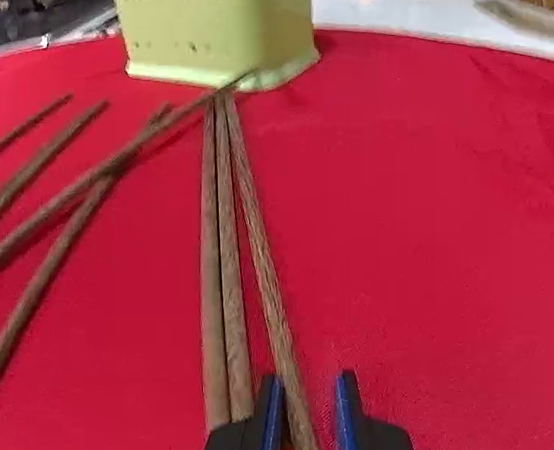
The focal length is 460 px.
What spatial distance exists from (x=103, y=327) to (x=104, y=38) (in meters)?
0.38

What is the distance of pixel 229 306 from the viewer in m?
0.15

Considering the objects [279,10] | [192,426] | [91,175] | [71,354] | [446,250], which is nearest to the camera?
[192,426]

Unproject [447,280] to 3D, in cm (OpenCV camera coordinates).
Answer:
(6.2, 1.9, 15.7)

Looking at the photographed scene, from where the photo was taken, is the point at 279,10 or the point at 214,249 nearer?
the point at 214,249

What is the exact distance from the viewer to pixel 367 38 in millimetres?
351

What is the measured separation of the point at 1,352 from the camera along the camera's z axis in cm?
14.6

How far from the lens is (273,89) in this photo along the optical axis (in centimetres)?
28.5

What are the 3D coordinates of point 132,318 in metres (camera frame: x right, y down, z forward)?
(-0.052, 0.033, 0.157)

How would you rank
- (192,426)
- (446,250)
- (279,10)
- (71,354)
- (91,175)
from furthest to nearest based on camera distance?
(279,10) > (91,175) > (446,250) > (71,354) > (192,426)

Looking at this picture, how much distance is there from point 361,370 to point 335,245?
2.17 inches

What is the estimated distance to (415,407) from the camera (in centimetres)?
12.3

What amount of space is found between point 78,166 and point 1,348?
0.12 metres

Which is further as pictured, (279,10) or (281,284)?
(279,10)

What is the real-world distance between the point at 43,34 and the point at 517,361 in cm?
59.3

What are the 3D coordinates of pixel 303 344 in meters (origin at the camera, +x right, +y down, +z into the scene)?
(0.008, 0.038, 0.143)

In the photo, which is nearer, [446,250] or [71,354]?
[71,354]

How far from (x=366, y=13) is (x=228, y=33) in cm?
22.0

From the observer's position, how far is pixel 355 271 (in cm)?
16.5

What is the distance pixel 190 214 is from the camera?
0.649 feet

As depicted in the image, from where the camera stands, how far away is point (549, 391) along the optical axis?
0.12 m

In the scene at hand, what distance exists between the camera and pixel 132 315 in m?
0.16
